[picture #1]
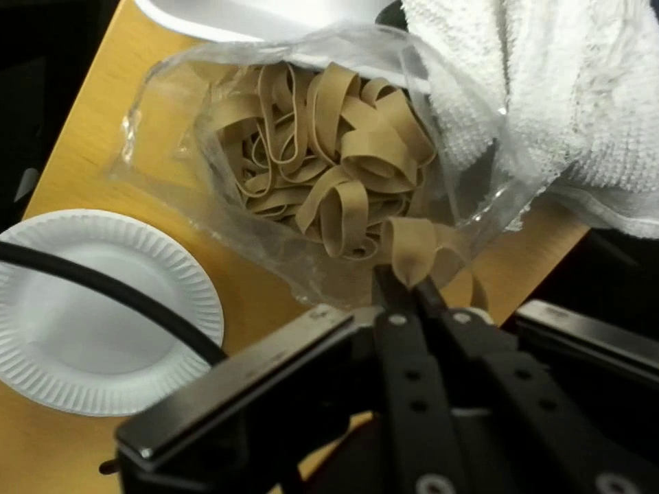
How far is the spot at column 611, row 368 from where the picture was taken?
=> 0.11 metres
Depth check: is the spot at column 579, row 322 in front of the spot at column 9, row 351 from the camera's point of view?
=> yes
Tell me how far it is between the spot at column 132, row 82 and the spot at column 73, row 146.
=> 0.07 metres
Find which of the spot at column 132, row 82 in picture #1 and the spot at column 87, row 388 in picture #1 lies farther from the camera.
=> the spot at column 87, row 388 in picture #1
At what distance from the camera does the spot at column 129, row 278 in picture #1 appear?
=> 0.45 metres
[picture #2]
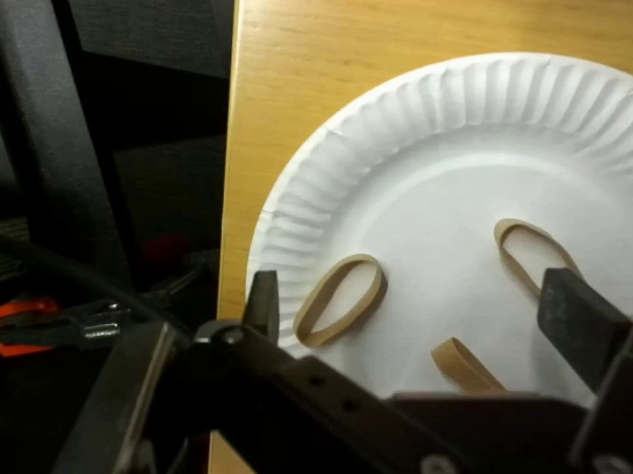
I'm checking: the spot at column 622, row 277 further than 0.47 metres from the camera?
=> no
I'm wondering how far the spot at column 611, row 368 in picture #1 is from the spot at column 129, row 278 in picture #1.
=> 0.42 metres
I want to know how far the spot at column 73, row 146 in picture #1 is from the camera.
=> 0.39 metres
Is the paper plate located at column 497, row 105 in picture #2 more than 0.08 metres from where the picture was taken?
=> yes
